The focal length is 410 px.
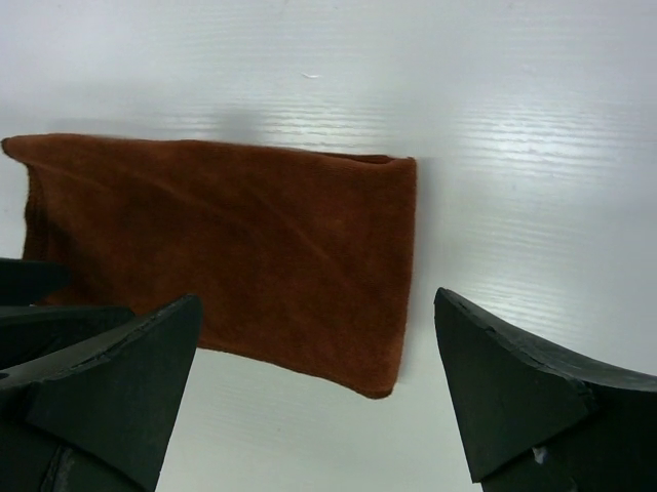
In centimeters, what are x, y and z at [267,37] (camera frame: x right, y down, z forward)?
(-3.9, -13.1, 24.9)

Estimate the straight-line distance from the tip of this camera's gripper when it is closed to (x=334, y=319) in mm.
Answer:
125

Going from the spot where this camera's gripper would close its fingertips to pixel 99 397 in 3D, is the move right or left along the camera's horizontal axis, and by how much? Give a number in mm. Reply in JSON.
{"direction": "left", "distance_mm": 43}

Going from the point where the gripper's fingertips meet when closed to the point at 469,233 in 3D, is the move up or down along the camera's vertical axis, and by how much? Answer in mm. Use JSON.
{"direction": "up", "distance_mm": 29}

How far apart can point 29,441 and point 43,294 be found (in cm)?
22.0

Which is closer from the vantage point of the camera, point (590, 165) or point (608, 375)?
point (608, 375)

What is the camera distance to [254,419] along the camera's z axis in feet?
1.069

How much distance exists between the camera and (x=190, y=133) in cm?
27.8

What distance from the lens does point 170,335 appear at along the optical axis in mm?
121

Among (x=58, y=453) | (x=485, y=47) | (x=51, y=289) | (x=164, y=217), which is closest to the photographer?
(x=58, y=453)

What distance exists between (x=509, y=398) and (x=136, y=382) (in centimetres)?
8.8

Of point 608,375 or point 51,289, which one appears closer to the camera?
point 608,375

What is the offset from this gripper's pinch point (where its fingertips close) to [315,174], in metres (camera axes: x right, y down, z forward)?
(-0.004, -0.064, 0.097)

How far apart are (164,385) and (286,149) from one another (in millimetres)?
172

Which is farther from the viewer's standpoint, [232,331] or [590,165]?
[232,331]

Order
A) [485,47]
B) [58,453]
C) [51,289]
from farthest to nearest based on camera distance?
[51,289]
[485,47]
[58,453]

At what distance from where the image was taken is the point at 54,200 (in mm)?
299

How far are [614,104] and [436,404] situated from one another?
212 mm

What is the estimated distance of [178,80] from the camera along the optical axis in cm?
27.1

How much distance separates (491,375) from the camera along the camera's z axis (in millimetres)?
98

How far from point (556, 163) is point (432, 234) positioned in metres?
0.079

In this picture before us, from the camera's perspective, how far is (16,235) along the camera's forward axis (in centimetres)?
34.5

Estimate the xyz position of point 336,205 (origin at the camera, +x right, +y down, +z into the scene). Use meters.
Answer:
(0.003, -0.027, 0.248)

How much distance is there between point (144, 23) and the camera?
0.874 feet

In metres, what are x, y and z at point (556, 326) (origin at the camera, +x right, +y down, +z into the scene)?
(0.139, 0.048, 0.247)

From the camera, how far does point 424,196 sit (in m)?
0.248

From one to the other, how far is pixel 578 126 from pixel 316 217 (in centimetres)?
15.5
